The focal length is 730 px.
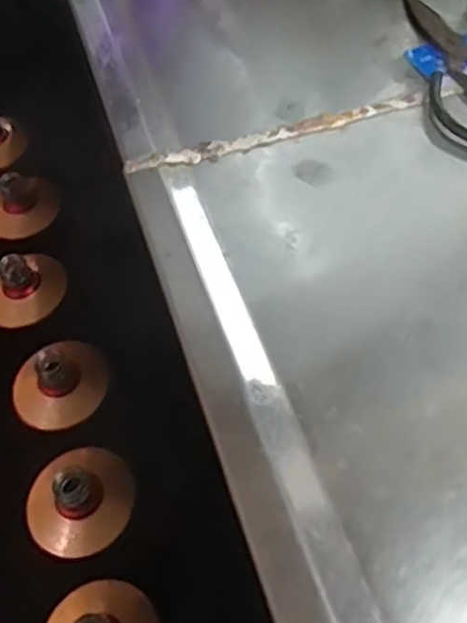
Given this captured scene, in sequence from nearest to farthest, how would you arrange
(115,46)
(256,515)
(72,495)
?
(256,515), (72,495), (115,46)

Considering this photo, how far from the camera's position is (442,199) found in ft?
1.61

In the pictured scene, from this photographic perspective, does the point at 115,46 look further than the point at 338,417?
Yes

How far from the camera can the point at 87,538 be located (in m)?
0.56

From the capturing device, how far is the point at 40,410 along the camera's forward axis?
617 mm

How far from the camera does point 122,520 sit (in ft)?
1.84

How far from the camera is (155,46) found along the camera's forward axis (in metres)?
0.62

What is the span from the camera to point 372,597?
13.52 inches

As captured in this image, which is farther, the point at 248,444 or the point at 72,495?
the point at 72,495

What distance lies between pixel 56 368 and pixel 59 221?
0.18 metres

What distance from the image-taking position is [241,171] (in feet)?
1.64

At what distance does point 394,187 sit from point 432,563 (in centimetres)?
24.8

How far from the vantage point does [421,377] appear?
16.06 inches

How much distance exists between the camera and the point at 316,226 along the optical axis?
0.48 metres

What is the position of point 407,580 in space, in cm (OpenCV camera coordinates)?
(8.0, 12.1, 34.9)

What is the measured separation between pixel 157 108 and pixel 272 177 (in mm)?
124

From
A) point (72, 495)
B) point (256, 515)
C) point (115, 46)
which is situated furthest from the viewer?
point (115, 46)

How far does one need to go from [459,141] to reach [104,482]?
0.36 meters

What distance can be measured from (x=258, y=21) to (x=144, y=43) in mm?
114

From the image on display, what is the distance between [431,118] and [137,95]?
225 mm

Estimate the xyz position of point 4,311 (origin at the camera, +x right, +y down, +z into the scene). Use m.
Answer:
(-0.206, -0.002, 0.670)

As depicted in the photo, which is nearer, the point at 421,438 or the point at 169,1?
the point at 421,438

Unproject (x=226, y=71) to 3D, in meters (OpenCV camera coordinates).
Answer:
(-0.006, -0.210, 0.617)
